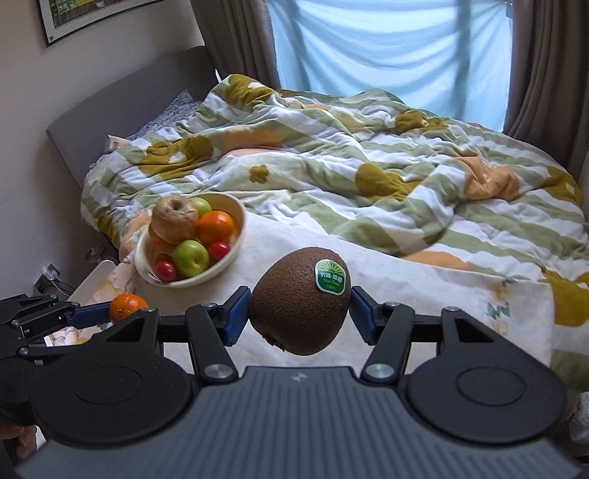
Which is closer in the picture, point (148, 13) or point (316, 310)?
point (316, 310)

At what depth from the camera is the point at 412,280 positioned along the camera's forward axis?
321 millimetres

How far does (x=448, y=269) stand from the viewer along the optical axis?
12.85 inches

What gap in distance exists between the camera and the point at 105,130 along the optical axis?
1006mm

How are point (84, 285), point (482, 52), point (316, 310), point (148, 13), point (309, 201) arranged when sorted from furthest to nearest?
point (148, 13) > point (482, 52) > point (309, 201) > point (84, 285) > point (316, 310)

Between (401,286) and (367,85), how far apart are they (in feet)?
4.255

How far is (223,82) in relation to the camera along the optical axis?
1077 mm

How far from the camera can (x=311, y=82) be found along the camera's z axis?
1.457 metres

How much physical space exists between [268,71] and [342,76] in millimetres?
408

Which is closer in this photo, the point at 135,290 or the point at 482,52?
the point at 135,290

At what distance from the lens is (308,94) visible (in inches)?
49.97

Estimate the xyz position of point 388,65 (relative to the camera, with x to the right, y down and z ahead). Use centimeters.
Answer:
(45.9, -80.7, 115.5)

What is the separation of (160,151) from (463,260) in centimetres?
107.0

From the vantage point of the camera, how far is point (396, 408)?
1.72 inches

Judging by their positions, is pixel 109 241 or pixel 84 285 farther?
pixel 109 241

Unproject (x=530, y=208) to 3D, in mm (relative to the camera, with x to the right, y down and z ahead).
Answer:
(652, -49, 561)

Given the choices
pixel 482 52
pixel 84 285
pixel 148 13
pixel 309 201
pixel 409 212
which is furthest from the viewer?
pixel 148 13

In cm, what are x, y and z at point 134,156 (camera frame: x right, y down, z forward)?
(-63.2, -27.0, 91.0)

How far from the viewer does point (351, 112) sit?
0.979m

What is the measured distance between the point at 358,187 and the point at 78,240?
50.67 inches

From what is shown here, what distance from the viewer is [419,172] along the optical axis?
0.729 metres

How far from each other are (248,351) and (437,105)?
1378mm

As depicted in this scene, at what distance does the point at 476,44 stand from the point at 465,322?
1379 mm
